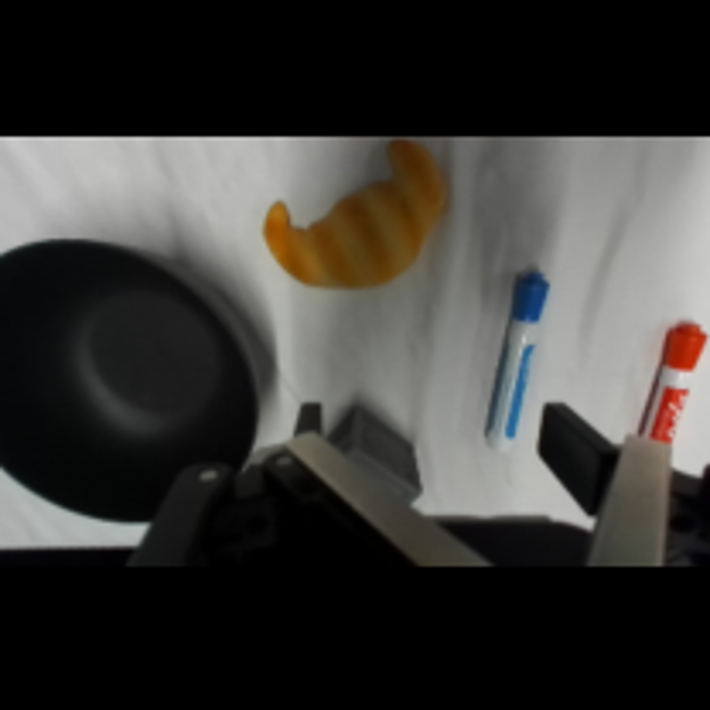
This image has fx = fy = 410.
farther from camera (the spot at pixel <18, 175> vs the black bowl @ <104, 380>): the black bowl @ <104, 380>
farther from camera (the spot at pixel <257, 476> vs the spot at pixel <15, 237>): the spot at pixel <15, 237>
the spot at pixel <523, 203> depth estimate: 24.2 cm
the spot at pixel <527, 360> depth (from camera): 26.9 cm
